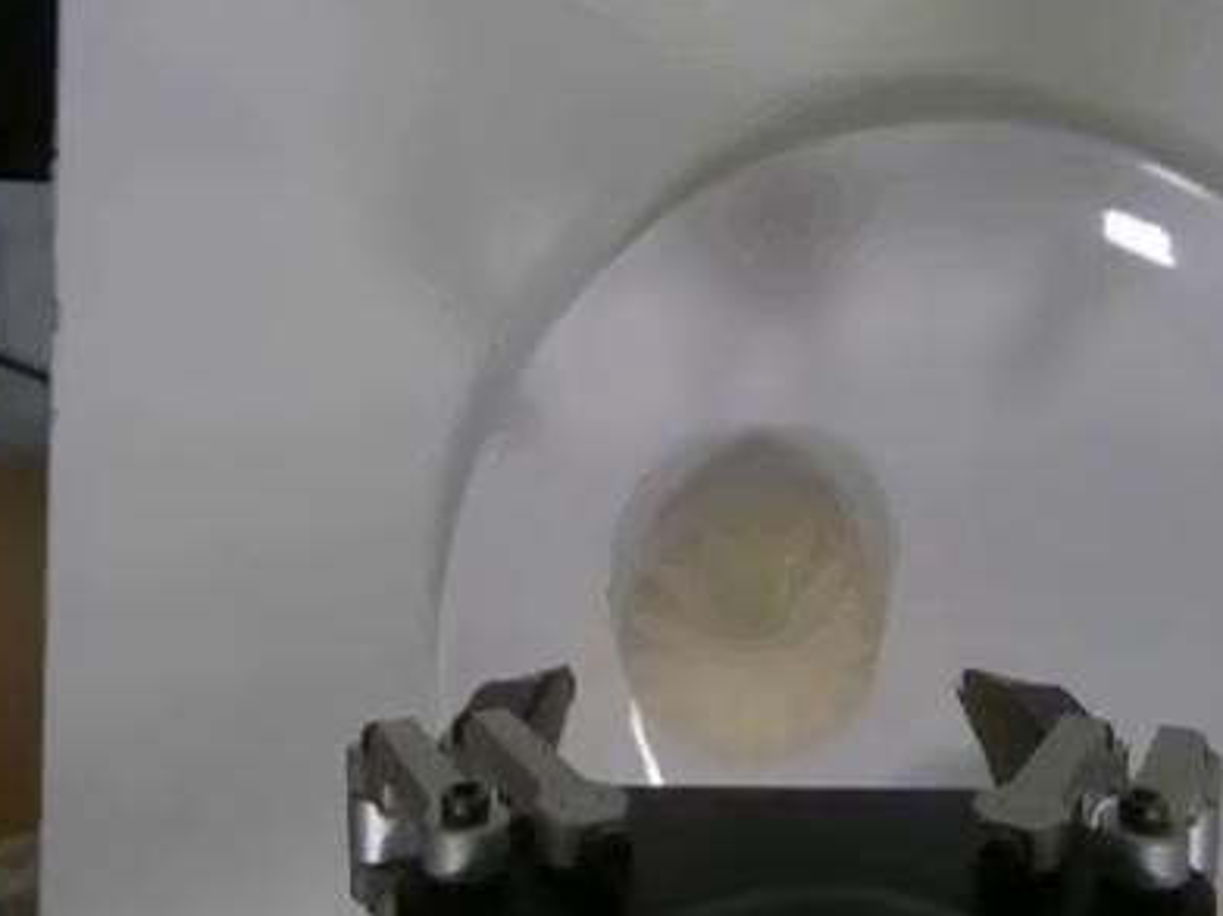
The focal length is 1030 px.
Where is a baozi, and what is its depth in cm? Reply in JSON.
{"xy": [749, 601], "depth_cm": 27.9}
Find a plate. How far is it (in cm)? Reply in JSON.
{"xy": [1212, 467], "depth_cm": 33.2}
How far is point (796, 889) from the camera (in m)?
0.140
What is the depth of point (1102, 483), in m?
0.331
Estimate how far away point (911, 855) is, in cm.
14.8
